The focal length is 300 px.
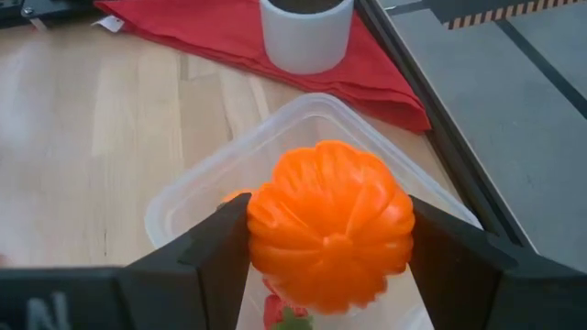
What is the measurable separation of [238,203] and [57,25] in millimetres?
476

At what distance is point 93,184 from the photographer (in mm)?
287

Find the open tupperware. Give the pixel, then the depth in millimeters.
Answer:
[303, 114], 244 millimeters

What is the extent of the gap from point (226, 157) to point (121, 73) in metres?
0.229

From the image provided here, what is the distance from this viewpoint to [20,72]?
36.2 centimetres

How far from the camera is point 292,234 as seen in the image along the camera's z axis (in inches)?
3.10

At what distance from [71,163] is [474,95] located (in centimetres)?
153.8

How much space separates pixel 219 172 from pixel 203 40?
8.49 inches

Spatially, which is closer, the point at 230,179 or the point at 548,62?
the point at 230,179

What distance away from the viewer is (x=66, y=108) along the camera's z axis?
0.333 m

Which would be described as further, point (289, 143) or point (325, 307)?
point (289, 143)

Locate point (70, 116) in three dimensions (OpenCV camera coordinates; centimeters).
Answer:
(-24.7, -5.1, 32.7)

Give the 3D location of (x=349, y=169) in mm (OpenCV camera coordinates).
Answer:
(16, 2, 84)

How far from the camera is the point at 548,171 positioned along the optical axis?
1173mm

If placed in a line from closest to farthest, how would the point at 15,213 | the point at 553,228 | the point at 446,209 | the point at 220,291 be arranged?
the point at 220,291 → the point at 446,209 → the point at 15,213 → the point at 553,228

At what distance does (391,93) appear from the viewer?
294 millimetres

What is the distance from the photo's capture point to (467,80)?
141.4 cm

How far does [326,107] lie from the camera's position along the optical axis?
0.800 feet
